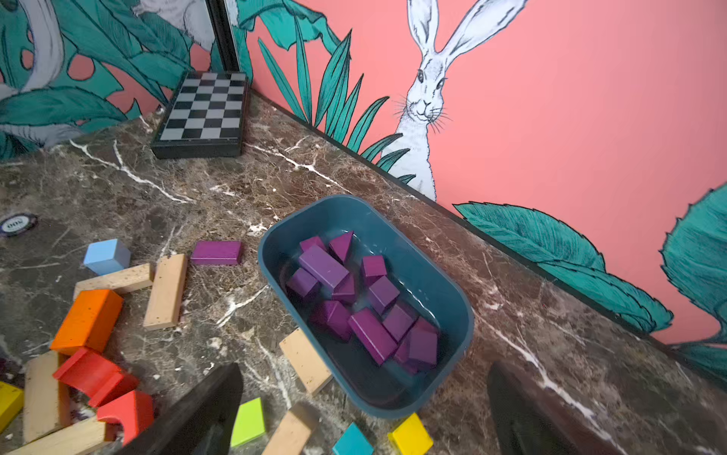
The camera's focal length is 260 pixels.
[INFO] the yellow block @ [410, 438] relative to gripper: right by 4.6 centimetres, then down by 18.0 centimetres, then forward by 7.3 centimetres
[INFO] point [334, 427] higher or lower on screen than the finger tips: lower
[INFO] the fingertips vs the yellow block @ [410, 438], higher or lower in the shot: higher
